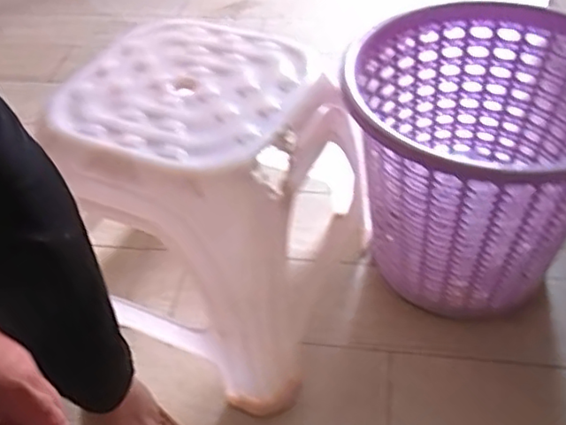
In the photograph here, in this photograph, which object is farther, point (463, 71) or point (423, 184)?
point (463, 71)

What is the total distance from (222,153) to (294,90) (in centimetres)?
10.2

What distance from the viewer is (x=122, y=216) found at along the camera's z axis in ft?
1.766

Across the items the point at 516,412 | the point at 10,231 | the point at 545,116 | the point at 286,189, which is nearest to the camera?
the point at 10,231

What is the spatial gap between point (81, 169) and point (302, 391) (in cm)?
31.3

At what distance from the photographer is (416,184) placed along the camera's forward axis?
556mm

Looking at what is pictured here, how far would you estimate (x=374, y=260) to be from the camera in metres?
0.756

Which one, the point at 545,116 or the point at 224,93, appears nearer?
the point at 224,93

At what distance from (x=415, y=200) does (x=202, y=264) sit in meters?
0.201

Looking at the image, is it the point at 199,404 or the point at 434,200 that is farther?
the point at 199,404

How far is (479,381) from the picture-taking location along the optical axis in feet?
2.148

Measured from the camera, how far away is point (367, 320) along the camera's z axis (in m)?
0.716

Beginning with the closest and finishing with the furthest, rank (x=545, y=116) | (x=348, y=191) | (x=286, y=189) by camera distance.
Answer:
(x=286, y=189), (x=545, y=116), (x=348, y=191)

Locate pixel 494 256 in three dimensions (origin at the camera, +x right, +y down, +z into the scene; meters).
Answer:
(0.200, 0.041, 0.596)

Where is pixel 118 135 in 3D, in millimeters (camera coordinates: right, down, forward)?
(-139, -66, 534)

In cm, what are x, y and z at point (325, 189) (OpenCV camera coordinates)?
(5.5, -3.0, 80.4)

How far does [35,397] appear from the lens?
33.7 cm

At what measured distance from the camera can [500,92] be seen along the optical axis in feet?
2.361

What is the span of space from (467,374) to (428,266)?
124mm

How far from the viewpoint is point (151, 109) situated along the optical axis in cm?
55.4

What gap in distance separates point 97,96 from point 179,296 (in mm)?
268

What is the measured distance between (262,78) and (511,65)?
30.0 cm

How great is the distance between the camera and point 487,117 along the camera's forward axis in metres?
0.741
